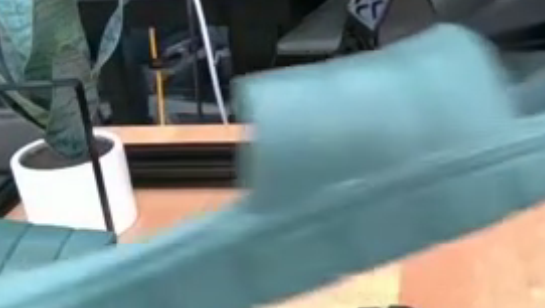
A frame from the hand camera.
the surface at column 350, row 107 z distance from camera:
7 inches
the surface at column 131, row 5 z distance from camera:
38 inches
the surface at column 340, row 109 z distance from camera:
7 inches
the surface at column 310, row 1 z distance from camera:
40 inches
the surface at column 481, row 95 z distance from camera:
7 inches
